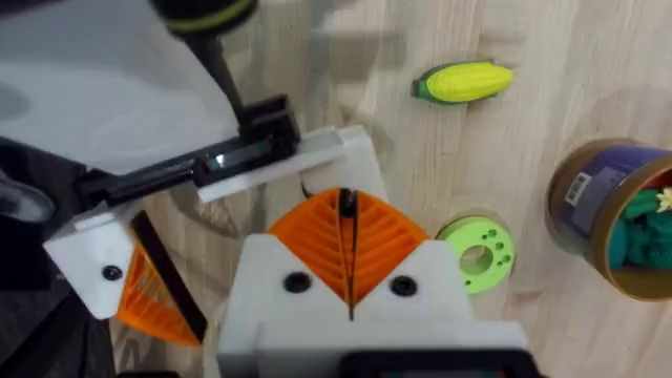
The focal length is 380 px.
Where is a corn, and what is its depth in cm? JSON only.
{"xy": [463, 81], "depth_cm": 34.0}
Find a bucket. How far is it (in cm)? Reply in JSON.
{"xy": [607, 206], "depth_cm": 33.2}
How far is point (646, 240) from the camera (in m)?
0.37
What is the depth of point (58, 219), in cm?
127.2
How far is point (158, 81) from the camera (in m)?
0.12
